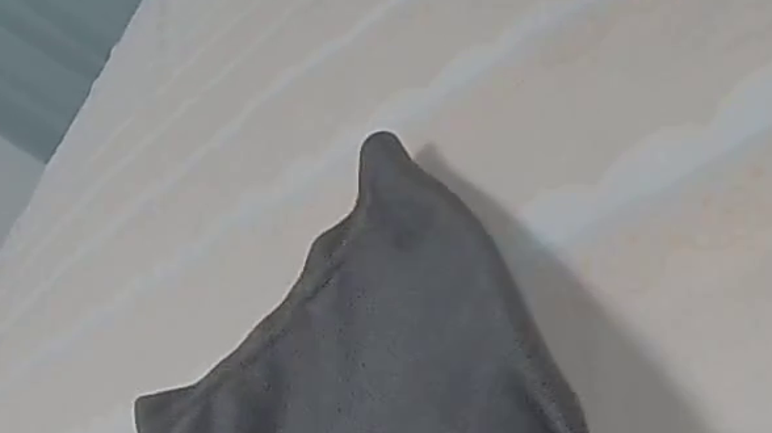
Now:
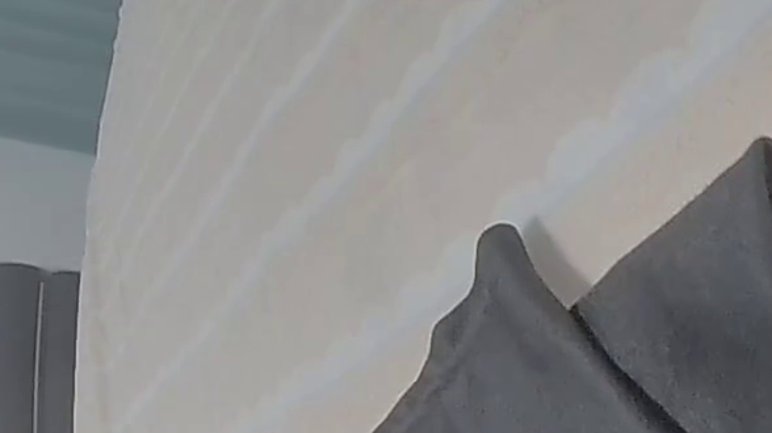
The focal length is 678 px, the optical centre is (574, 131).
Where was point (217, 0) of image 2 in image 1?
[197, 122]
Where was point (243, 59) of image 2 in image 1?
[193, 244]
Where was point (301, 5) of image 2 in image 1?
[289, 234]
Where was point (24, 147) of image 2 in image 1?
out of view
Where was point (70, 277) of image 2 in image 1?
out of view
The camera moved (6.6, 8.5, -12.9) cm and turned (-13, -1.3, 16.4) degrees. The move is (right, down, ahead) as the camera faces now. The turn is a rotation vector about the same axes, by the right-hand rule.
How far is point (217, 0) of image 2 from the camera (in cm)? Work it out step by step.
In image 1: (197, 122)
Lens distortion: too large to triangulate
Estimated depth ≈ 54.9 cm
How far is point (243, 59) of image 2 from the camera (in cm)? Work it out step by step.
In image 1: (193, 244)
Lens distortion: too large to triangulate
Estimated depth ≈ 44.5 cm
